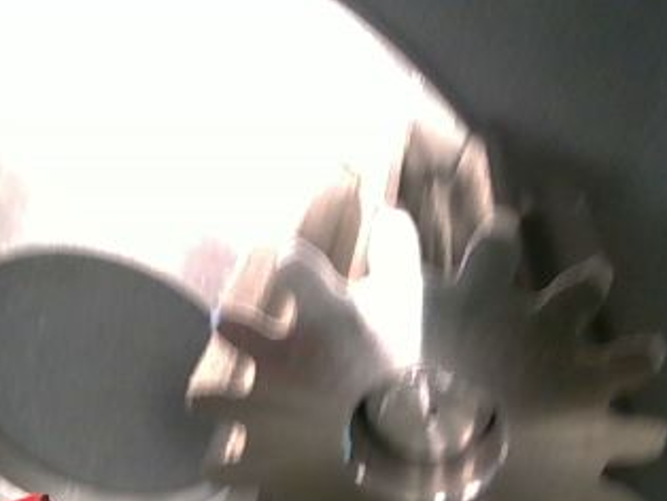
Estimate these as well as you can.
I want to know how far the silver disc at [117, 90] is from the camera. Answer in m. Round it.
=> 0.11 m
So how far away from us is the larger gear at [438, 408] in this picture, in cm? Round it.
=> 9 cm
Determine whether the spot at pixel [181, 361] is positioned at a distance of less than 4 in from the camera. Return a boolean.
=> false
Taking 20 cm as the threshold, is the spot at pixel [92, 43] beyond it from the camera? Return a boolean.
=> false
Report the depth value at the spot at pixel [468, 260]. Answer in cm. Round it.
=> 8 cm
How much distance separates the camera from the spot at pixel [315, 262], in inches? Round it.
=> 3 in
